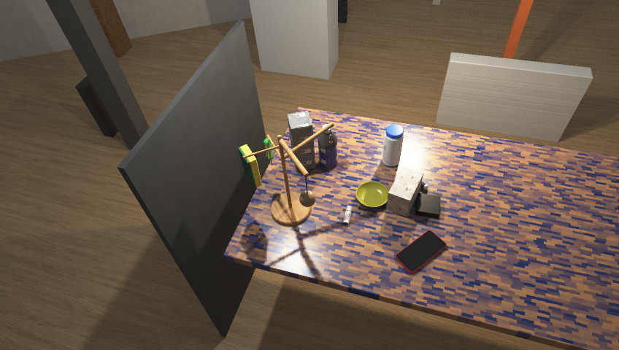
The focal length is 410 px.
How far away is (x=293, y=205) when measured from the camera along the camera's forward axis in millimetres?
1298

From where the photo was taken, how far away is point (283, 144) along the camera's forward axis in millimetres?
1049

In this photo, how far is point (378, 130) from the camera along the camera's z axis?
1521mm

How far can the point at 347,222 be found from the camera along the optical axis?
123.9cm

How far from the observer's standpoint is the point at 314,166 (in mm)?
1411

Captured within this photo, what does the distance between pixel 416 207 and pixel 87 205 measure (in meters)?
2.007

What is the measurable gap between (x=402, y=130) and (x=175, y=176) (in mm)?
717

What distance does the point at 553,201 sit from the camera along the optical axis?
4.147 ft

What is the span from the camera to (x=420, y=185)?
50.72 inches

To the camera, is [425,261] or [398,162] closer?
[425,261]

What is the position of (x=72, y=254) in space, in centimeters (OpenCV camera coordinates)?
(-127.1, 42.9, 218.7)

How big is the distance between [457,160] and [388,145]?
264mm

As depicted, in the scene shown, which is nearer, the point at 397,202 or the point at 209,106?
the point at 397,202

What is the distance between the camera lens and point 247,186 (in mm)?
1751

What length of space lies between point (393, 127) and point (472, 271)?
496 millimetres

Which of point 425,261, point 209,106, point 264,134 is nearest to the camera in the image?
point 425,261

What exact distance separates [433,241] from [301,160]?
497 millimetres

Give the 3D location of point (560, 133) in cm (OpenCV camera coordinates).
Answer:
(151.4, -24.9, 246.0)

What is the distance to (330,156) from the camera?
53.44 inches

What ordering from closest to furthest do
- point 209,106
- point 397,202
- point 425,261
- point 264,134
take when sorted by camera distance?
1. point 425,261
2. point 397,202
3. point 209,106
4. point 264,134

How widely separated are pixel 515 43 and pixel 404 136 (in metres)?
1.501

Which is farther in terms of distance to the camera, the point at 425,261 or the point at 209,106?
the point at 209,106

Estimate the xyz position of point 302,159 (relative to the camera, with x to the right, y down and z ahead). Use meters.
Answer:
(-0.023, -0.053, 1.371)
